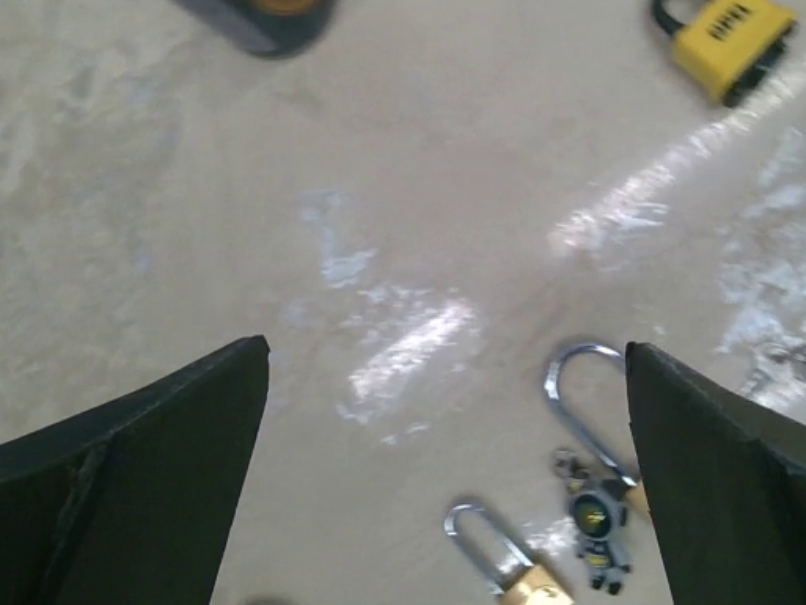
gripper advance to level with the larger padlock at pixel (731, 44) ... 18 cm
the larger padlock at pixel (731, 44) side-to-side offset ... 13 cm to the right
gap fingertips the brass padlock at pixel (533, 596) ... 21 cm
